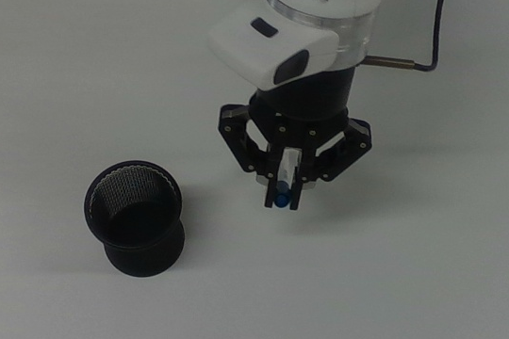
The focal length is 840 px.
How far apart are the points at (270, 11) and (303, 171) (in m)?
0.18
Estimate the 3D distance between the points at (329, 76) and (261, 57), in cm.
7.6
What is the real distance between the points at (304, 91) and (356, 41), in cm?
5.9
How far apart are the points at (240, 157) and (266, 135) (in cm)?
3.4
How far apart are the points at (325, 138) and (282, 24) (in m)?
0.14
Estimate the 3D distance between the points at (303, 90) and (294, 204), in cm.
15.5
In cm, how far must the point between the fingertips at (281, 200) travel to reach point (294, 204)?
1.7
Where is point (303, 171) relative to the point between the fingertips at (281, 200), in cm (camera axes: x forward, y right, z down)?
-4.2, 1.9, -2.7
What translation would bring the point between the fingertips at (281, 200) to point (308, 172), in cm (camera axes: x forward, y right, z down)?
-4.1, 2.4, -2.6
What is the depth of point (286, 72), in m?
0.59
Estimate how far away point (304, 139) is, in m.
0.71
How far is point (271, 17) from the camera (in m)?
0.60
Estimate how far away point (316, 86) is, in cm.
63.9
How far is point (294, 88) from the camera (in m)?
0.64
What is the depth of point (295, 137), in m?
0.71
